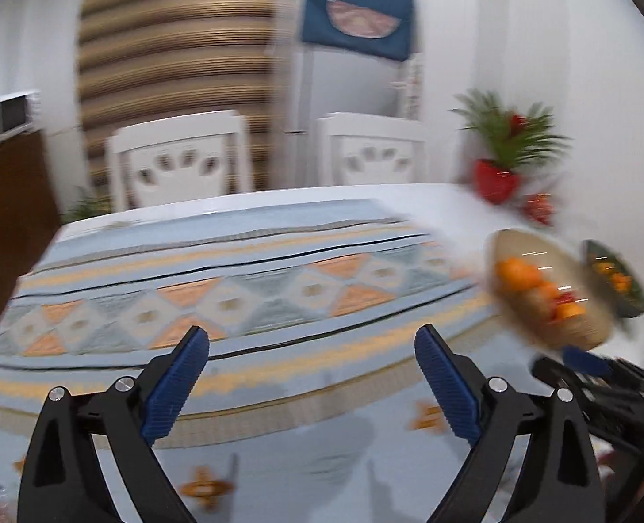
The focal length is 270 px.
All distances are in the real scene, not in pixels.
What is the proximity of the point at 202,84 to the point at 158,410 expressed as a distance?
177.2 centimetres

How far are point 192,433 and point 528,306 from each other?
1.361 feet

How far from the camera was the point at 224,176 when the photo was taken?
25.82 inches

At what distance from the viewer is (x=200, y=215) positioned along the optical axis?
0.466 meters

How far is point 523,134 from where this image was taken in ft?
1.773

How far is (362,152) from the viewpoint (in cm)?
72.2

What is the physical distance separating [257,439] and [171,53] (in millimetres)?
1822

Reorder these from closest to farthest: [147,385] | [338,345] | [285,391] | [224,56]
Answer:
[147,385] < [285,391] < [338,345] < [224,56]

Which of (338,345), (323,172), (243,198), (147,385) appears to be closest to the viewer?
(147,385)

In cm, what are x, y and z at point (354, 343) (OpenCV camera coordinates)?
(3.5, 8.5, 27.5)

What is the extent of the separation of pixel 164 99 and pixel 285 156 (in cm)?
90.1

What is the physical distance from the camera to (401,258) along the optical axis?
1.289 feet

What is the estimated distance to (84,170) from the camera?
1218 millimetres

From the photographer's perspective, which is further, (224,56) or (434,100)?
(224,56)

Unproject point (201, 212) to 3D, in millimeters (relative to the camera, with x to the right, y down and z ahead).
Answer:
(-228, -92, 479)

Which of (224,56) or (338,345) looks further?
(224,56)

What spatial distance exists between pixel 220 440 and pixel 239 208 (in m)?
0.417

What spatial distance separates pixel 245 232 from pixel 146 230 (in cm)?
18.8

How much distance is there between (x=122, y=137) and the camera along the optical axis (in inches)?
19.24

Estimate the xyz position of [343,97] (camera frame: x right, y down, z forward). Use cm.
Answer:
(10.2, -71.3, 103.2)

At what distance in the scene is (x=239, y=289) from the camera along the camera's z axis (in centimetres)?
31.5

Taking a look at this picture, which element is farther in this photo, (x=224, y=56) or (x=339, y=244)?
(x=224, y=56)

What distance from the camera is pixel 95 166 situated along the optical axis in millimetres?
1248
